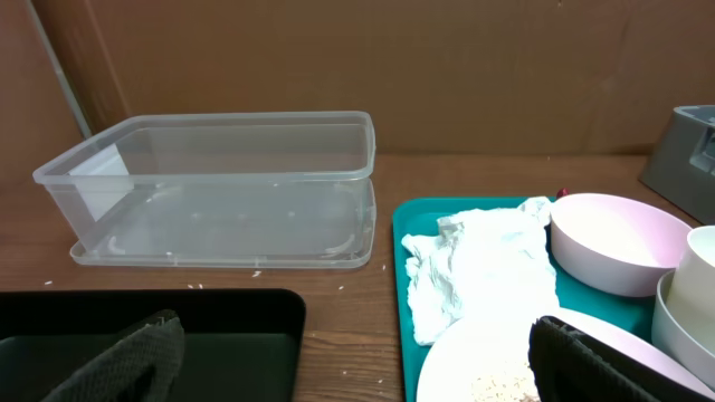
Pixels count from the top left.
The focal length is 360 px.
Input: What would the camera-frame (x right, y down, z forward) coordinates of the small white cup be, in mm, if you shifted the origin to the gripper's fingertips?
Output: (223, 29, 145)
